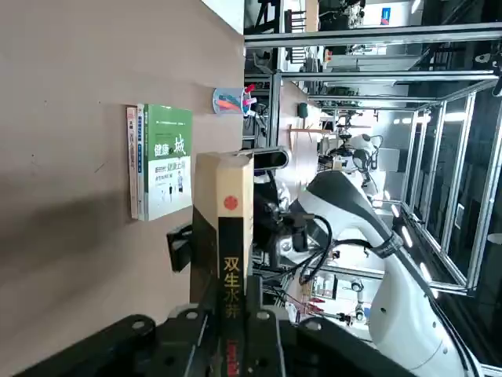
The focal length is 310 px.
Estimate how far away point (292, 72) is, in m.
1.816
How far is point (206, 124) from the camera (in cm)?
93.5
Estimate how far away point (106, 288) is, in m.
0.592
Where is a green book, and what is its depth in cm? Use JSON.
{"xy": [168, 125], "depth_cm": 66.1}
